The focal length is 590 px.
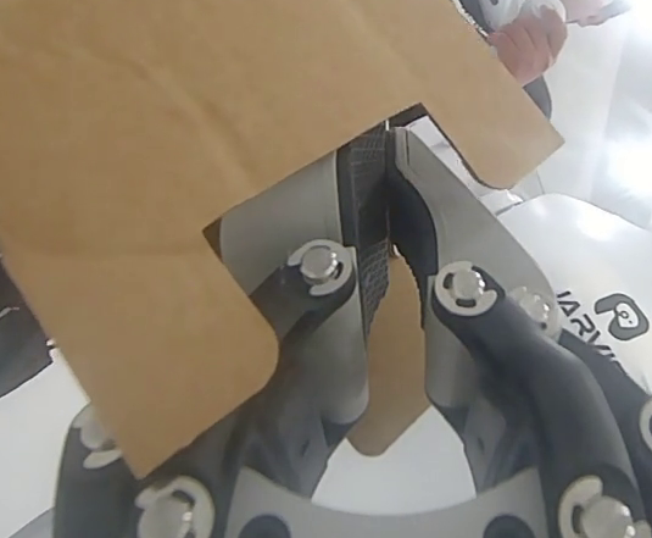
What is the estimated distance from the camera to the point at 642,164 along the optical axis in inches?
203.77

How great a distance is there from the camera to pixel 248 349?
0.085 meters

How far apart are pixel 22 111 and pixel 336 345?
0.190 feet

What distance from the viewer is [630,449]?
7.3cm

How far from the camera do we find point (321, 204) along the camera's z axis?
0.102 metres

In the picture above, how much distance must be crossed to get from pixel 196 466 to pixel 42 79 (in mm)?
61

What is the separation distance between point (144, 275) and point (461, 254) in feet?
0.161

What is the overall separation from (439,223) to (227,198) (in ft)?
0.119

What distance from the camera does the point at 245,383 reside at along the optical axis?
83 millimetres

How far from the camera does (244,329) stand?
86 millimetres

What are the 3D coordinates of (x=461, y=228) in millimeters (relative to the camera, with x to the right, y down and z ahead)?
(24, -7, 102)

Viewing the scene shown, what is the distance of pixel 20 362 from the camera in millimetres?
1837

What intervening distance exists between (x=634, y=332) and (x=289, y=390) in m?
0.348

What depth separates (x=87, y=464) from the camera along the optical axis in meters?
0.077

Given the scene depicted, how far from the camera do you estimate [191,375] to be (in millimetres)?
82

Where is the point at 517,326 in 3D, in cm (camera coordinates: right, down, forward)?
(2.7, 0.8, 8.2)

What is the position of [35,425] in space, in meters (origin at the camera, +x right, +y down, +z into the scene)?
(-1.057, 0.557, 2.395)
